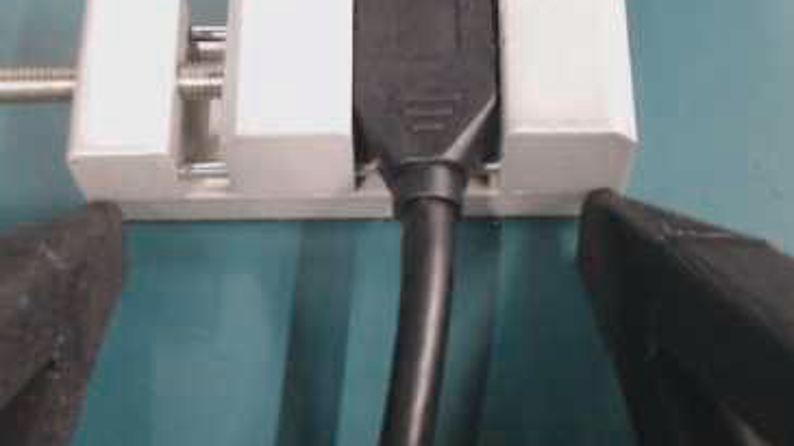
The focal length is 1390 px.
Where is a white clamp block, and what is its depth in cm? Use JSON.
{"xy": [564, 44], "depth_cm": 15.7}
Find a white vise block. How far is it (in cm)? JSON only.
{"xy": [125, 114], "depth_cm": 16.2}
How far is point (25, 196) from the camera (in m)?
0.176
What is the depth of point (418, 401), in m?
0.145
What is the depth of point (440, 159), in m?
0.154
